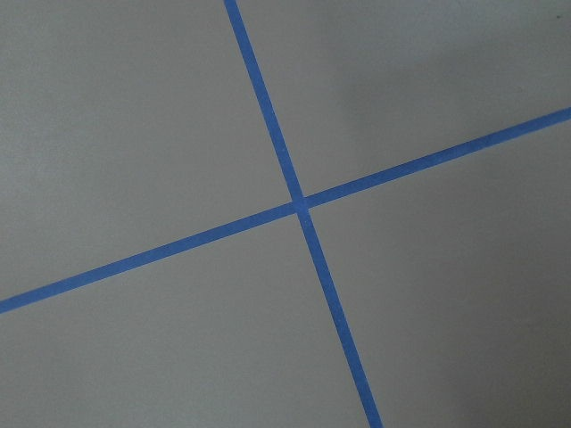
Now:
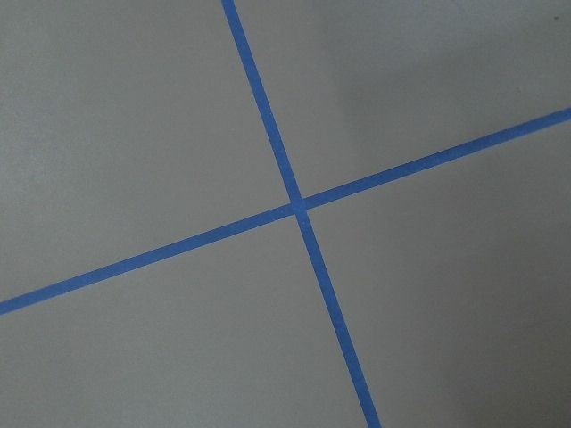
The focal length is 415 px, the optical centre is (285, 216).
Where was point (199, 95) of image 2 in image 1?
[200, 94]
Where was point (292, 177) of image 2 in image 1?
[293, 176]
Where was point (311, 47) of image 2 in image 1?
[313, 46]
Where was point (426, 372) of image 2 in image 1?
[428, 371]
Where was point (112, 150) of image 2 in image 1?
[114, 148]
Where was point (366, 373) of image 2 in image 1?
[367, 372]
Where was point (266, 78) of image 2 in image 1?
[267, 76]
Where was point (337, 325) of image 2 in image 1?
[338, 324]
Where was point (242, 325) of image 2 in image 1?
[243, 323]
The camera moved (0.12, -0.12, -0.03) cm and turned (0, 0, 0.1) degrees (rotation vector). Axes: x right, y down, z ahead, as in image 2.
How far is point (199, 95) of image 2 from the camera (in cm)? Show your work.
Match in image 1: (200, 94)
Lens distortion: small
Corrected for the turn = (200, 94) rotated by (0, 0, -0.1) degrees = (200, 94)
Disparity in x = 200 - 199 = 1 px, too small to triangulate
Depth by eye: about 35.3 cm
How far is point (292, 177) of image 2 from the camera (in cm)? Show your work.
Match in image 1: (293, 176)
Lens distortion: small
Corrected for the turn = (293, 176) rotated by (0, 0, -0.1) degrees = (293, 176)
Disparity in x = 293 - 292 = 1 px, too small to triangulate
Depth by eye: about 34.9 cm
